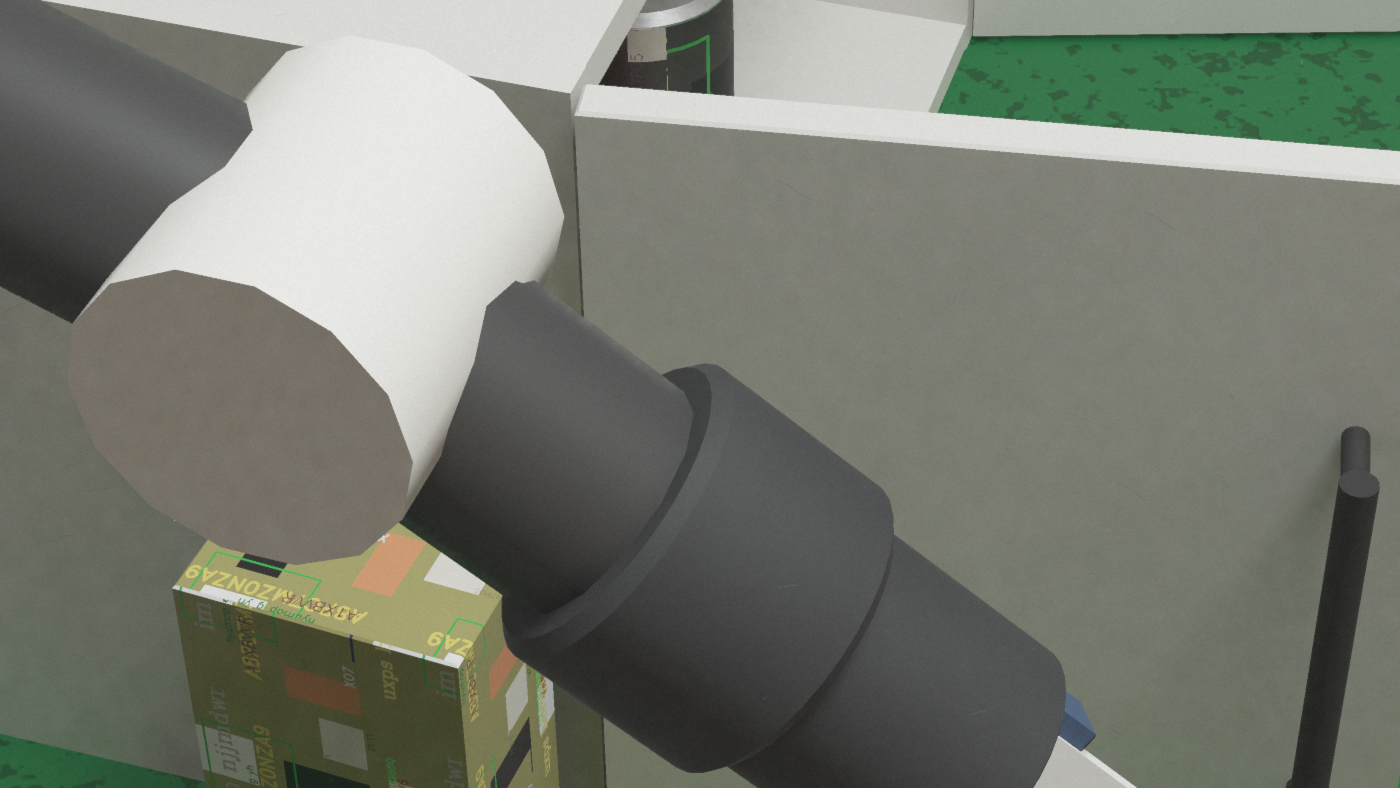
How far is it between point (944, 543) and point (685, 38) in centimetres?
36.3

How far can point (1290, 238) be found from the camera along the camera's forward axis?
85.6cm

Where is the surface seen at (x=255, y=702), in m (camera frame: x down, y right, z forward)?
(0.091, -0.132, 0.964)

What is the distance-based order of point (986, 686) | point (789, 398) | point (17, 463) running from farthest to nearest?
point (17, 463), point (789, 398), point (986, 686)

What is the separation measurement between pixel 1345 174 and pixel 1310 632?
166 millimetres

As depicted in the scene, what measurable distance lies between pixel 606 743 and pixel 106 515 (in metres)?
0.176

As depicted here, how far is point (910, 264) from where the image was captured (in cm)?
88.1

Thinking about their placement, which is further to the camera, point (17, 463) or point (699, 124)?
point (17, 463)

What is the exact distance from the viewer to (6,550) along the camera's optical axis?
1069 mm

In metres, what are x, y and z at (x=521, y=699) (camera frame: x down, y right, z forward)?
(0.092, -0.054, 0.979)

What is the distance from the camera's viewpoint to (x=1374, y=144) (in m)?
1.380

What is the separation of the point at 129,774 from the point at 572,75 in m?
0.364

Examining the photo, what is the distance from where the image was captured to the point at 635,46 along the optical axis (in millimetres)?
1250

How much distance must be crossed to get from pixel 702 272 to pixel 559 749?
0.218 metres

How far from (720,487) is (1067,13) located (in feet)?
2.798

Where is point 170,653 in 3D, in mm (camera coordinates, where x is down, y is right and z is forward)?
(86, -175, 1078)

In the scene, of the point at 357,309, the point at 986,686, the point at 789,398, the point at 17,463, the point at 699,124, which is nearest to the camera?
the point at 357,309

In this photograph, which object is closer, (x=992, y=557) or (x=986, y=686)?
(x=986, y=686)

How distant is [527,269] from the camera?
61.8 cm

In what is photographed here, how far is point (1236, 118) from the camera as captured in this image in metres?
1.395

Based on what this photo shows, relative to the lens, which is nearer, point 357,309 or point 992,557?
point 357,309

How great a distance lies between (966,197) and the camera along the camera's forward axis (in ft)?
2.833

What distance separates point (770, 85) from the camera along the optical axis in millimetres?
1395
